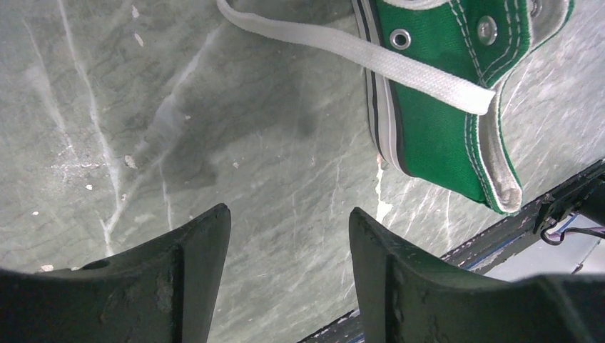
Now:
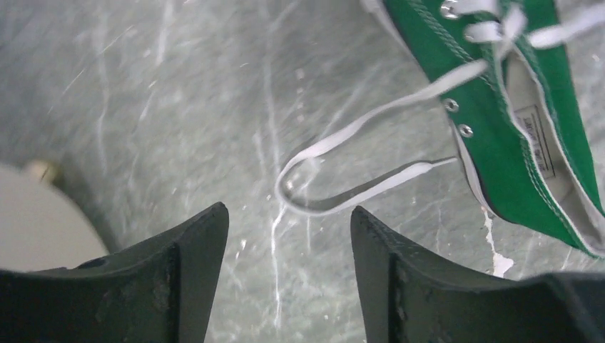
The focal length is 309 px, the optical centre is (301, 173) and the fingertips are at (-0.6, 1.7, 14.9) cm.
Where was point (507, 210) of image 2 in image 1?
[422, 169]
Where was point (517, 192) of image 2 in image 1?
[446, 153]
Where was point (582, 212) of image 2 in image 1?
[491, 169]
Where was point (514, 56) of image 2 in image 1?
out of view
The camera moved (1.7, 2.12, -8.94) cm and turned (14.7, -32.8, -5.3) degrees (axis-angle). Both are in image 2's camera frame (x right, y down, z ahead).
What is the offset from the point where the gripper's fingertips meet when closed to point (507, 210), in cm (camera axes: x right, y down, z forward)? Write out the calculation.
Match in image 1: (422, 169)
Lens distortion: small
Without the rotation = (422, 169) rotated by (-14.7, 32.8, 5.3) degrees = (742, 307)
Parallax in x = 742 - 507 = 235 px
Pixels from centre = 742 - 301 = 441 px
Depth = (focal length * move right - pixels from centre * move ahead) / parallax = (309 * 1.7 - 441 * (-8.94)) / 235 = (525.3 - (-3942.54)) / 235 = 4467.84 / 235 = 19.0 cm
Right of the camera = (x - centre x) * depth / focal length = (507 - 301) * 19.0 / 309 = 12.7 cm
Down from the camera = (y - centre y) * depth / focal length = (210 - 173) * 19.0 / 309 = 2.3 cm
Offset = (right, down, depth) - fingertips = (12.7, 2.3, 19.0) - (-0.6, 1.7, 14.9) = (13.3, 0.6, 4.1) cm
Between the fingers? no
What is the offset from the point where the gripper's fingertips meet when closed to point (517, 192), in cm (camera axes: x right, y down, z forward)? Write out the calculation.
Match in image 1: (446, 153)
Lens distortion: small
Without the rotation = (446, 153) rotated by (-14.7, 32.8, 5.3) degrees = (806, 287)
Parallax in x = 806 - 517 = 289 px
Pixels from centre = 806 - 301 = 505 px
Depth = (focal length * move right - pixels from centre * move ahead) / parallax = (309 * 1.7 - 505 * (-8.94)) / 289 = (525.3 - (-4514.7)) / 289 = 5040 / 289 = 17.4 cm
Right of the camera = (x - centre x) * depth / focal length = (517 - 301) * 17.4 / 309 = 12.2 cm
Down from the camera = (y - centre y) * depth / focal length = (192 - 173) * 17.4 / 309 = 1.1 cm
Offset = (right, down, depth) - fingertips = (12.2, 1.1, 17.4) - (-0.6, 1.7, 14.9) = (12.8, -0.6, 2.5) cm
Between the fingers? no
